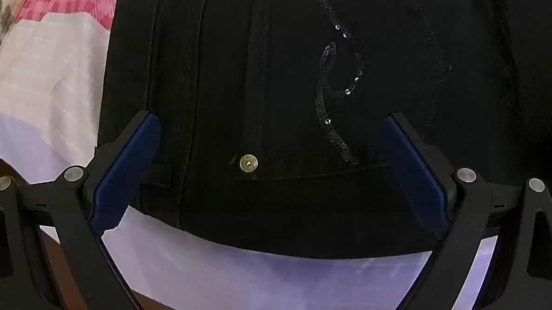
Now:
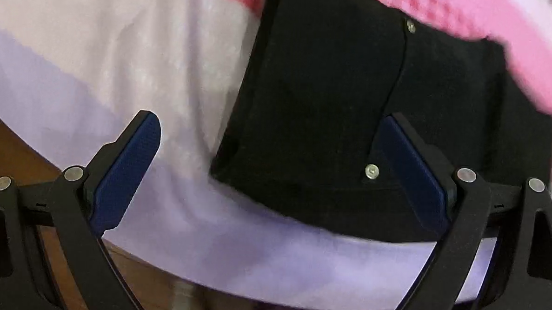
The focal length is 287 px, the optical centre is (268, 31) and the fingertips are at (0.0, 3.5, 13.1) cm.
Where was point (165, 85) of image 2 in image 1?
[81, 118]
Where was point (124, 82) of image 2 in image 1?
[60, 123]
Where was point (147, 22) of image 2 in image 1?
[72, 76]
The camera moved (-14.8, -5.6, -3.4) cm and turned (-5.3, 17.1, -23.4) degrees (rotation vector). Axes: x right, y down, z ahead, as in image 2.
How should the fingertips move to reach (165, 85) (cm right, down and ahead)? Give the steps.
Match in image 1: (81, 118)
Lens distortion: too large to triangulate
Estimated depth ≈ 17.1 cm
Right of the camera ≈ -6.5 cm
Down from the camera ≈ 3.4 cm
From the fingertips = (right, down, depth) - fingertips = (-6.5, 3.4, 17.1) - (0.0, 3.5, 13.1) = (-6.5, -0.1, 4.0) cm
Would the fingertips close on that exact spot? no
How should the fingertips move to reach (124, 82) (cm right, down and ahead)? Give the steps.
Match in image 1: (60, 123)
Lens distortion: too large to triangulate
Estimated depth ≈ 16.2 cm
Right of the camera ≈ -9.0 cm
Down from the camera ≈ 3.2 cm
From the fingertips = (right, down, depth) - fingertips = (-9.0, 3.2, 16.2) - (0.0, 3.5, 13.1) = (-9.0, -0.3, 3.1) cm
Would the fingertips close on that exact spot? no
